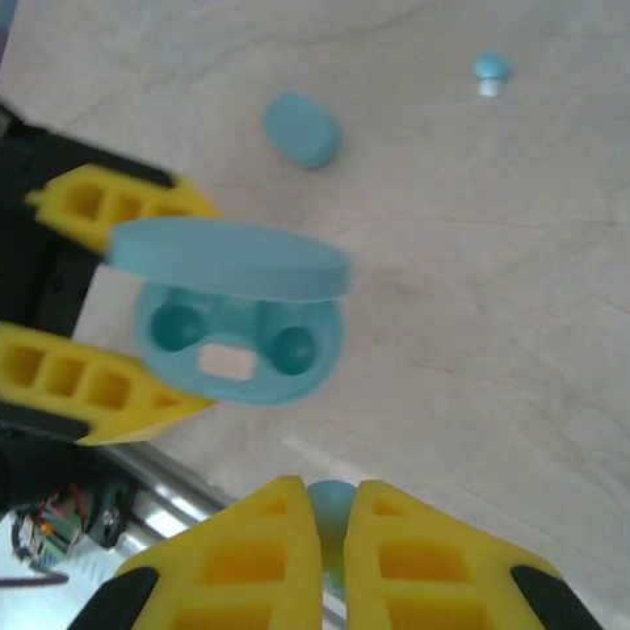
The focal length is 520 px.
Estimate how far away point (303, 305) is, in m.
0.140
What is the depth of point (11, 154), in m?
0.143
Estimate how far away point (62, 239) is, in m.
0.178
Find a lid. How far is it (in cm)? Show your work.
Location: (246, 261)
Edges: (110, 240), (349, 276)
Apparent size = sqrt((349 - 110)^2 + (276 - 240)^2) = 242 px
True size ≈ 5.4 cm
Depth = focal length * true size / apparent size = 520 * 5.4 / 242 = 11.6 cm
